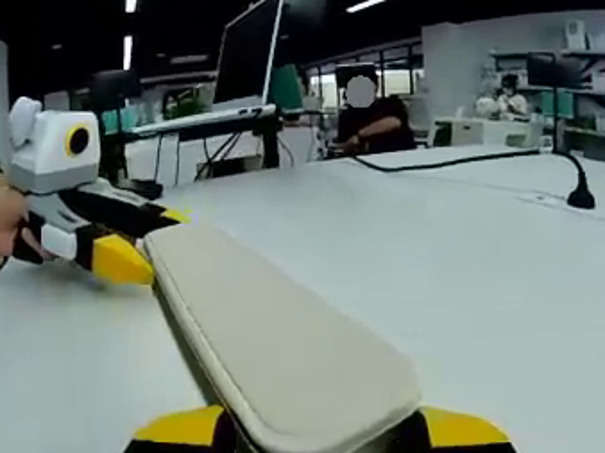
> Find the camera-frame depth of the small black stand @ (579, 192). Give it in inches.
13.7 in
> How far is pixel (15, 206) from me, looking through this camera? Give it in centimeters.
24.7 cm
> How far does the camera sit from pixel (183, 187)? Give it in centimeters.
62.3 cm
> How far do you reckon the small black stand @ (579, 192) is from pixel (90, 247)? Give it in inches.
18.8 in
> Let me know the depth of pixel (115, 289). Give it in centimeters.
24.4 cm
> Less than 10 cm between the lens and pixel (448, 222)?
no
